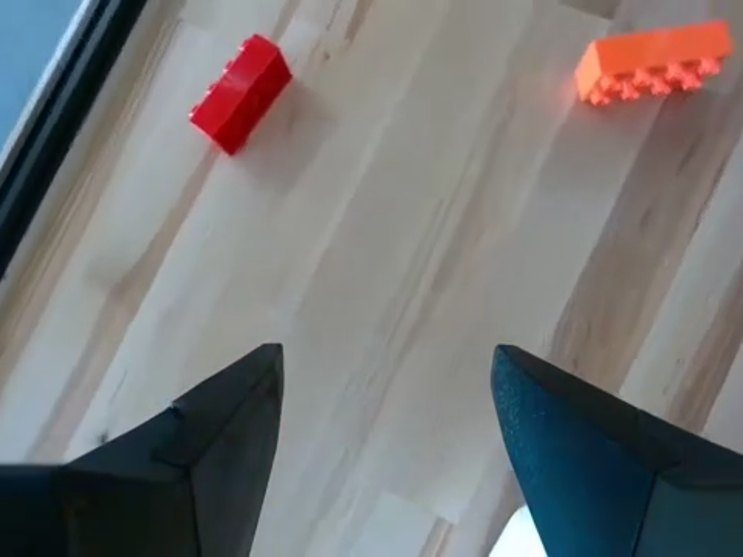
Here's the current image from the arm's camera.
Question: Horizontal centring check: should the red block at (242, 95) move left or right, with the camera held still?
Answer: right

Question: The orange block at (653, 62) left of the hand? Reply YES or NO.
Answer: NO

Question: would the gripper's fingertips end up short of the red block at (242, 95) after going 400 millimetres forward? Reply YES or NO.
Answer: NO

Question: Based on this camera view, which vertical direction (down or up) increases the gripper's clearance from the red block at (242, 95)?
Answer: down

